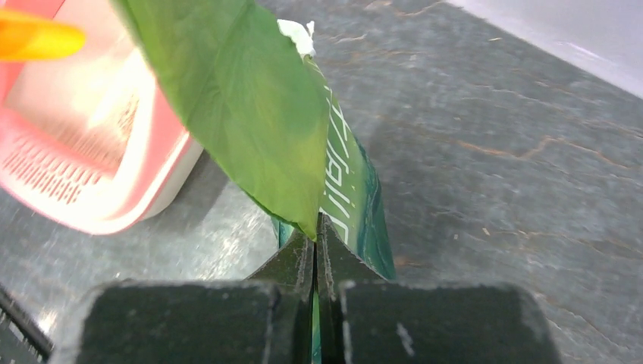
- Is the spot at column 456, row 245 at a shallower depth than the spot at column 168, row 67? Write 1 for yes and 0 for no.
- 0
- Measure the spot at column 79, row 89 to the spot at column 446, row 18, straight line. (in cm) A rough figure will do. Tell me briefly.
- Roughly 56 centimeters in a straight line.
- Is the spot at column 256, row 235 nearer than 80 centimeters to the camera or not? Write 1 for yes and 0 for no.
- 1
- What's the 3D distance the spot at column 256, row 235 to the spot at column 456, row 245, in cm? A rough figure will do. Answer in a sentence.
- They're about 25 centimeters apart.
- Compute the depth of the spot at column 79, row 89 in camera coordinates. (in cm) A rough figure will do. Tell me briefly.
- Looks like 50 centimeters.
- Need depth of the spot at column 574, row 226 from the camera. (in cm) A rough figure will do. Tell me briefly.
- Around 38 centimeters.
